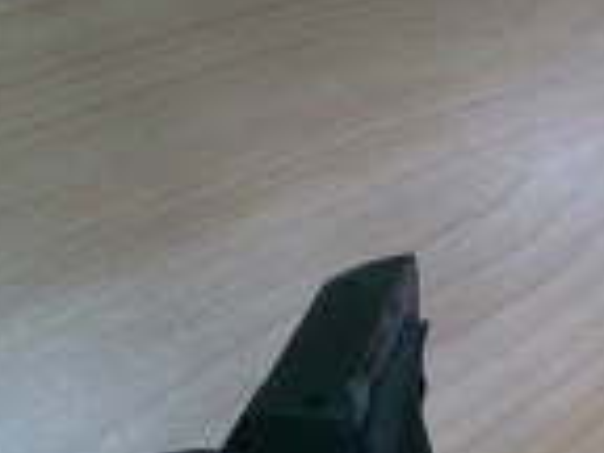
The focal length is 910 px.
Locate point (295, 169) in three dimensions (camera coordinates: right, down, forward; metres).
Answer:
(0.000, -0.011, 0.185)

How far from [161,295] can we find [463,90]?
7.7 cm

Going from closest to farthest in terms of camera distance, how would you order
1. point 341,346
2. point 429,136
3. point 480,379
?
point 341,346, point 480,379, point 429,136

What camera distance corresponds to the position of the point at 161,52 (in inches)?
7.57

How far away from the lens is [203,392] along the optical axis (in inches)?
6.47

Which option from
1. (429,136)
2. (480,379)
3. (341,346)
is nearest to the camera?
(341,346)

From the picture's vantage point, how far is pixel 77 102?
185 millimetres

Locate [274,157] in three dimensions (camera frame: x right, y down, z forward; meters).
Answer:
(-0.004, -0.013, 0.185)

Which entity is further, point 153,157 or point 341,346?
point 153,157

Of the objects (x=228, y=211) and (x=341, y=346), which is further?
(x=228, y=211)

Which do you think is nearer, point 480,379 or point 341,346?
point 341,346

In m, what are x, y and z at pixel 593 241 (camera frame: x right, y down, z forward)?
(0.061, 0.003, 0.186)

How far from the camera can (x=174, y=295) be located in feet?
0.562

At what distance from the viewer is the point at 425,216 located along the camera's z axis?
0.184m

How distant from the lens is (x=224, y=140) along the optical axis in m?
0.186

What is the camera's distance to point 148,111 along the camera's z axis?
0.187 metres

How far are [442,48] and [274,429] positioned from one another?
143mm

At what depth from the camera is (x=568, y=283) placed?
0.181 metres

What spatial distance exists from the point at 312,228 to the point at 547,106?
2.42 inches

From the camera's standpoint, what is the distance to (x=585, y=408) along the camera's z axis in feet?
0.558

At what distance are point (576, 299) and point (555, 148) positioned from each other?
0.035 meters
